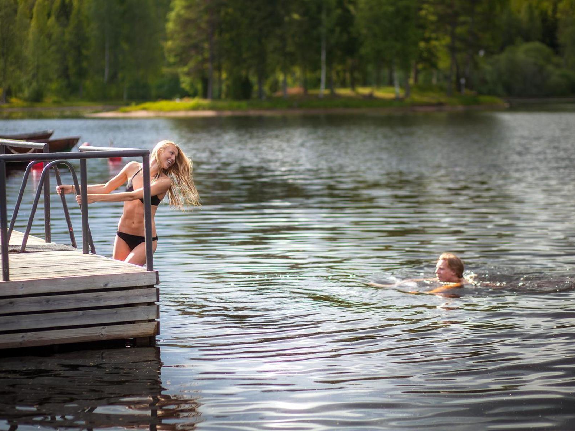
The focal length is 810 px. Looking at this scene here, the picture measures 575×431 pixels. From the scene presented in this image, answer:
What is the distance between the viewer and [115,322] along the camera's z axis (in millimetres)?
8046

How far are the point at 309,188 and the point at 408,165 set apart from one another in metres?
9.74

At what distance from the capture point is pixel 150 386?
7.38m

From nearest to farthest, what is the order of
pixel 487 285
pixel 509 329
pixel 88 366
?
pixel 88 366, pixel 509 329, pixel 487 285

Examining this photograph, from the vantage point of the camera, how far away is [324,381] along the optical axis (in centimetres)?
763

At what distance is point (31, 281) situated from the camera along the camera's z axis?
299 inches

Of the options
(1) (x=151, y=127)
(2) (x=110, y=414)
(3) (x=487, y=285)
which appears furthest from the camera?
(1) (x=151, y=127)

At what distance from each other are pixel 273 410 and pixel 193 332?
101 inches

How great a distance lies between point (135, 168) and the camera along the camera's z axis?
9467 millimetres

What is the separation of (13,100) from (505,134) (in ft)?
113

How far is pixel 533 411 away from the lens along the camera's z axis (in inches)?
271

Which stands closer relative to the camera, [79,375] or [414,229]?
[79,375]

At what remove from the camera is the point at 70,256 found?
912 cm

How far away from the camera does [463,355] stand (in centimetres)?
845

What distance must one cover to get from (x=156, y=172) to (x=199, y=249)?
5602mm

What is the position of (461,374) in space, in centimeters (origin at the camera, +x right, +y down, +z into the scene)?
(167, 152, 783)

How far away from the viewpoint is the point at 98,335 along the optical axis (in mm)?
8020

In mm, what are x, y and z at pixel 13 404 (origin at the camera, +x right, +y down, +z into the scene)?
(-2324, 1602, 6864)

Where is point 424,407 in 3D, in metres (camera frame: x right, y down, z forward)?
(1.16, 1.63, 6.92)

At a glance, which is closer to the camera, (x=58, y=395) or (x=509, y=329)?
(x=58, y=395)

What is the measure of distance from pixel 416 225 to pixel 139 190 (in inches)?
404

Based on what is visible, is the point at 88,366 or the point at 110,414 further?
the point at 88,366

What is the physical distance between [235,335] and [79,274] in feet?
6.61
